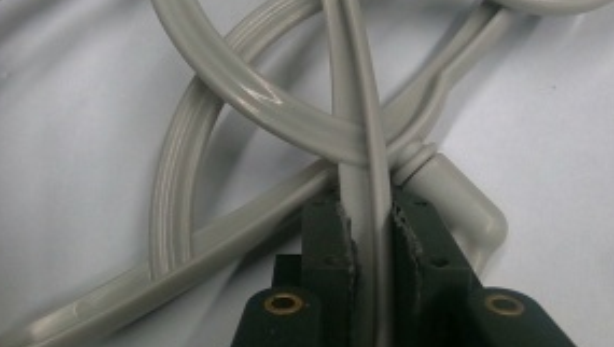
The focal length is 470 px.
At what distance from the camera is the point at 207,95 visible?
0.099 metres

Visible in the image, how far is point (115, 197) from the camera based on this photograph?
4.90 inches

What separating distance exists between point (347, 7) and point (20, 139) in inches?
3.81

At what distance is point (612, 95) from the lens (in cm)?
13.1

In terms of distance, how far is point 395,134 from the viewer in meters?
0.096

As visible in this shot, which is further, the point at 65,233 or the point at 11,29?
the point at 11,29

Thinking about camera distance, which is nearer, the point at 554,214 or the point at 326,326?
the point at 326,326

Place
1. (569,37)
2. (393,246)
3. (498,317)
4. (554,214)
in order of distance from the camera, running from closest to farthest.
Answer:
(498,317) → (393,246) → (554,214) → (569,37)

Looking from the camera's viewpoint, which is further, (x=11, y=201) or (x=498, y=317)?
(x=11, y=201)

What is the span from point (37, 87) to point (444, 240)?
12.4cm

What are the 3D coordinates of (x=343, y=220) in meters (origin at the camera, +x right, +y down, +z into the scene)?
(0.007, 0.009, 0.084)

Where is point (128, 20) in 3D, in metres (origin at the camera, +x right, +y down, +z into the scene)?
(-0.055, -0.047, 0.148)

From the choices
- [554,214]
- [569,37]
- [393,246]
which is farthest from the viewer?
[569,37]

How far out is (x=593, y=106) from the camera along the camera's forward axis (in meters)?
0.130

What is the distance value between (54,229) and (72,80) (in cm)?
4.5

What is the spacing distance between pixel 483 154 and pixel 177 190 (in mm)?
80

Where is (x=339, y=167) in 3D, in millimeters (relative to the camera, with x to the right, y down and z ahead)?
(6, -1, 91)

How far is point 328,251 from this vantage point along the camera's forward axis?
75 millimetres

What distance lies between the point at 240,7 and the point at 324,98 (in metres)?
0.042

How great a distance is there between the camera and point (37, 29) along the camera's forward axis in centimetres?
14.7

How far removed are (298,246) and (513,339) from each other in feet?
0.158

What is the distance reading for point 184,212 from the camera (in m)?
0.094

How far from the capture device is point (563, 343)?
0.058 meters
